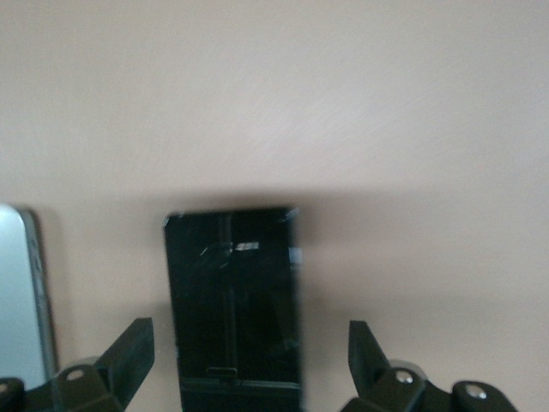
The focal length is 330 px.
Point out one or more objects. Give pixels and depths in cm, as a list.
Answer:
- black phone (232,283): 18.0 cm

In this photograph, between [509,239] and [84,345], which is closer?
[509,239]

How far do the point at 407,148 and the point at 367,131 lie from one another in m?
0.02

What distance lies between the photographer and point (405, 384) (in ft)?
0.33

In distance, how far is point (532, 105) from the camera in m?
0.17

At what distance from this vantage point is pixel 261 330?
18.1 cm

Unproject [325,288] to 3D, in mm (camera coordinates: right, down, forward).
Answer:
(28, 47, 190)

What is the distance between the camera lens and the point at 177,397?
20.3 cm

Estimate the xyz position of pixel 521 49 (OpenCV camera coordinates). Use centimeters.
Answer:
(12.7, -8.2, 17.1)

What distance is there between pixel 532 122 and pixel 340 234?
0.12 m

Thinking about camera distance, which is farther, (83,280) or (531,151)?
(83,280)

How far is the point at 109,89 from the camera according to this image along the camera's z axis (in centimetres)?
18.6

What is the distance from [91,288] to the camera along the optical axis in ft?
0.65

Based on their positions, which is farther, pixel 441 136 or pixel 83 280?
pixel 83 280

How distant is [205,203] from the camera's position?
190mm

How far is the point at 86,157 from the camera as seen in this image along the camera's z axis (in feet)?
0.62

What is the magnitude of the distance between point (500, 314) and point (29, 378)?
0.28 meters

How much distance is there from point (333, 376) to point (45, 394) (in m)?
0.15
